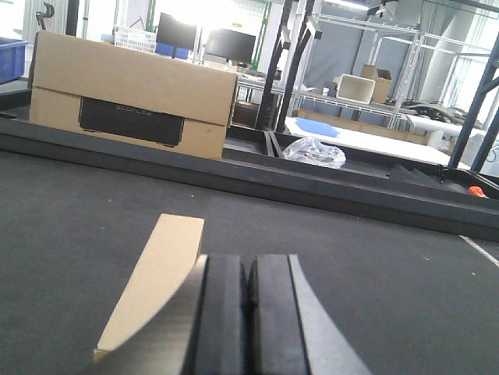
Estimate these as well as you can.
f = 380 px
Figure out the length of the cardboard box at (x=96, y=89).
Options: 0.709 meters | 0.475 meters
0.475 meters
What's the distance from my viewpoint to the cardboard box at (x=96, y=89)?
Options: 0.932 meters | 0.224 meters | 0.457 meters
0.932 meters
How wide must the gripper open to fit around the cardboard box at (x=96, y=89)?
Options: 0.061 meters | 0.219 meters | 0.143 meters | 0.094 meters
0.219 meters
